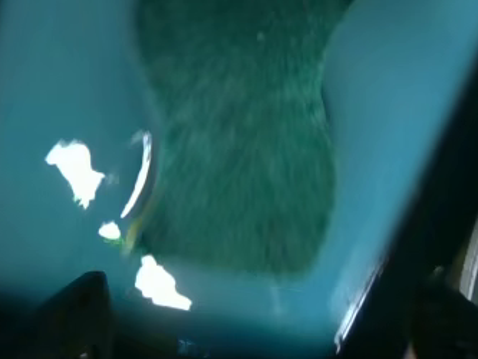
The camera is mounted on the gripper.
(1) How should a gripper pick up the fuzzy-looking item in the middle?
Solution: Grip it gently by its narrower middle.
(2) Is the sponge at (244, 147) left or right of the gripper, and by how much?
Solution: left by 0.2 inches
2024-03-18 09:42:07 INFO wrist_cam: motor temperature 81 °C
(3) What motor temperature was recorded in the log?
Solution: The log recorded a motor temperature of 81 °C.
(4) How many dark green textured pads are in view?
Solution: There is one dark green textured pad.
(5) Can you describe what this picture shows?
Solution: A blurry close-up shows a rough, dark green pad with curved sides against a shiny blue surface with bright white reflections.
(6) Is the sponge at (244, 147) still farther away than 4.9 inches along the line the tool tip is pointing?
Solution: no
